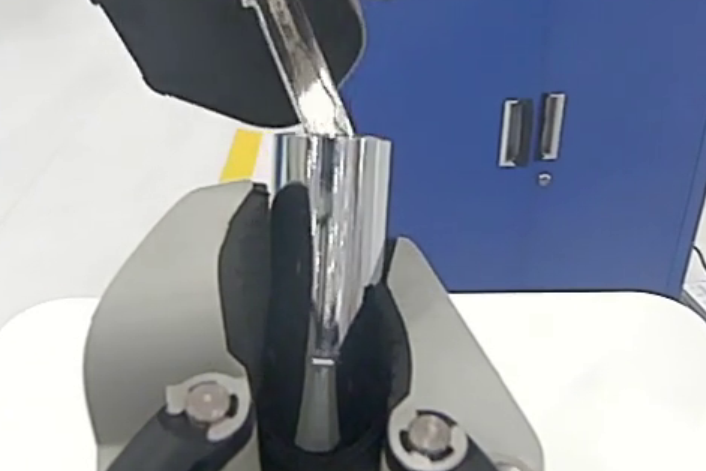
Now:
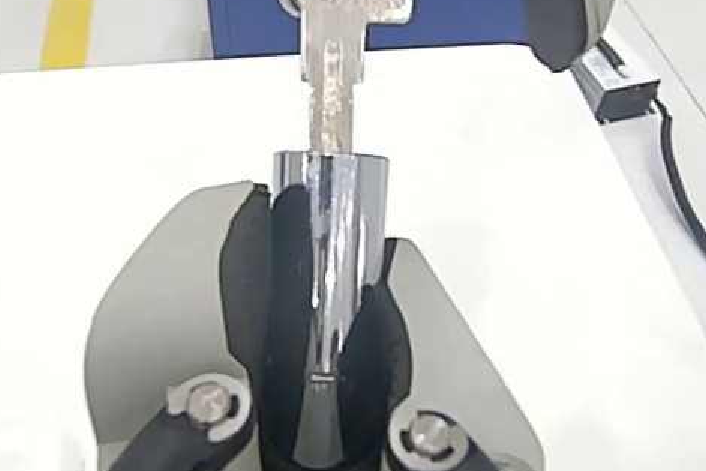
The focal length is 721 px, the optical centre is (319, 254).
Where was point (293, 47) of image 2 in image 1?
hidden
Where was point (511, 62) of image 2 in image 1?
[639, 309]
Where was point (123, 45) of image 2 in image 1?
hidden
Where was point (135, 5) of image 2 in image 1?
hidden
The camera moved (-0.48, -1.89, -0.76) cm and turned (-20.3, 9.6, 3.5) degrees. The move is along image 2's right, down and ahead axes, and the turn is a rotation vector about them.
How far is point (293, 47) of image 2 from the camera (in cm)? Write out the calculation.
Same point in image 1: hidden, so can't triangulate
Depth ≈ 124.9 cm
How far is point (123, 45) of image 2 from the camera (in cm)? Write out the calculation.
Same point in image 1: hidden, so can't triangulate
Depth ≈ 158.0 cm
